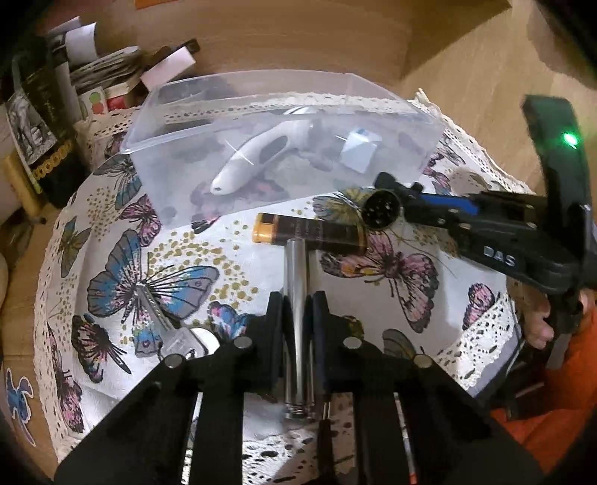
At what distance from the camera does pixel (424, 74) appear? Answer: around 32.9 cm
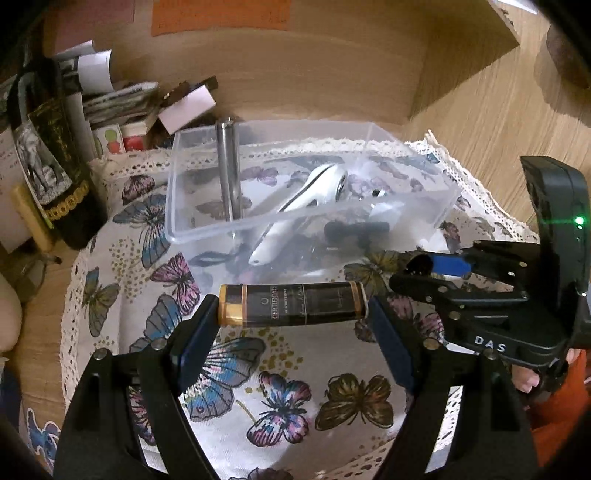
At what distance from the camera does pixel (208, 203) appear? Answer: around 23.1 cm
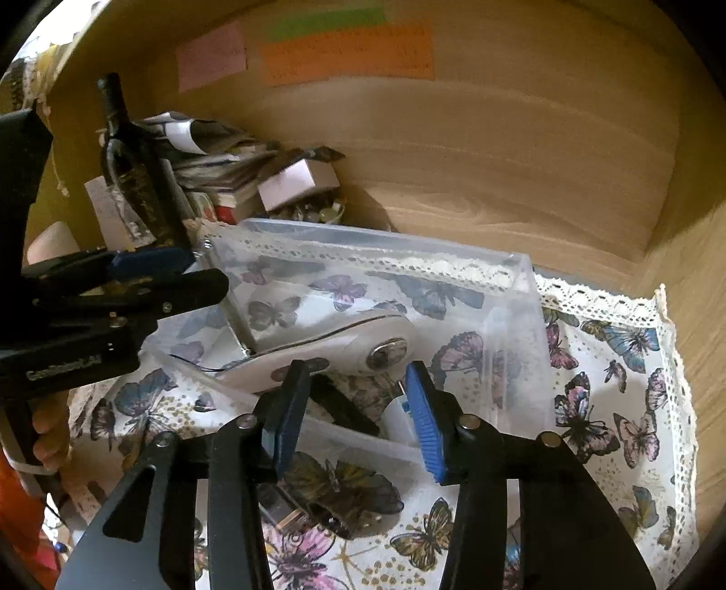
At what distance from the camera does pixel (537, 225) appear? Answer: around 28.0 cm
